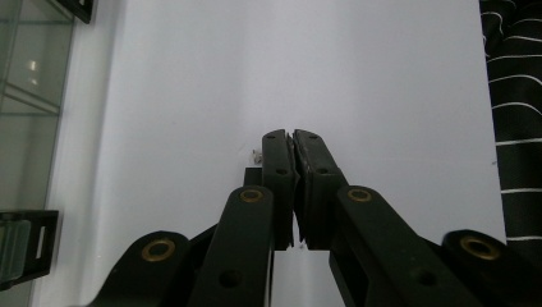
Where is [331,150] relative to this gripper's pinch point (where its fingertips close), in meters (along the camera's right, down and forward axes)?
(0.019, -0.003, 0.019)

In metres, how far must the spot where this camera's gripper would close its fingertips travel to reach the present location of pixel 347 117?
0.039

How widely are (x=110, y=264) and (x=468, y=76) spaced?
191 millimetres

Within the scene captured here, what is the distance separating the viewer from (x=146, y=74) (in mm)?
137

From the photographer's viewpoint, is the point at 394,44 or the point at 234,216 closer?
the point at 234,216

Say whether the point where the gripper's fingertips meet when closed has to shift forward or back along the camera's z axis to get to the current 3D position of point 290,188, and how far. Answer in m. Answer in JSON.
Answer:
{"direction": "back", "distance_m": 0.031}

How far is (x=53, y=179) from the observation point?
128 mm

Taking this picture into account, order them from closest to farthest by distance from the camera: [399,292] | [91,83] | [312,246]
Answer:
[399,292] → [312,246] → [91,83]

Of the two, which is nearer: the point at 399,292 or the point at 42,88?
the point at 399,292

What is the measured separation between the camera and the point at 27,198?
0.377ft

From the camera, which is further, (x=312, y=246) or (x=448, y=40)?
(x=448, y=40)

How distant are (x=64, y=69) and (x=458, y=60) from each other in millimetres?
195

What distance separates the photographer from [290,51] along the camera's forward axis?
0.454 feet

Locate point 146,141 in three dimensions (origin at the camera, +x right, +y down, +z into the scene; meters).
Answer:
(-0.059, -0.006, 0.131)

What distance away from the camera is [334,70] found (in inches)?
5.38

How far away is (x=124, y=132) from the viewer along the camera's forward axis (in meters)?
0.132

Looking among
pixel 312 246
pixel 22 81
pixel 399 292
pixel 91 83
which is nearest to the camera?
pixel 399 292

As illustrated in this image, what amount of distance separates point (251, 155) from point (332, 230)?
0.061 metres

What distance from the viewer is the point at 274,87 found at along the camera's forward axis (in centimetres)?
13.5

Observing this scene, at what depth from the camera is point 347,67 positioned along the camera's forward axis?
13.7 cm

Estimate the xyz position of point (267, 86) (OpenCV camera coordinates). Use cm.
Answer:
(-0.1, -3.3, 13.5)

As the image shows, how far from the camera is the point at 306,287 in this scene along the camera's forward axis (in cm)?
12.1

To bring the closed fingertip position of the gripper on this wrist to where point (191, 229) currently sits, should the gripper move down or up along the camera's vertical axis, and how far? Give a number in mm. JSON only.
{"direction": "down", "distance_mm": 32}

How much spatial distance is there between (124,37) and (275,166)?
11.3 centimetres

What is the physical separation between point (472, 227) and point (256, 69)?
0.124 meters

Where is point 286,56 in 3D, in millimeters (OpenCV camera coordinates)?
(8, -48, 138)
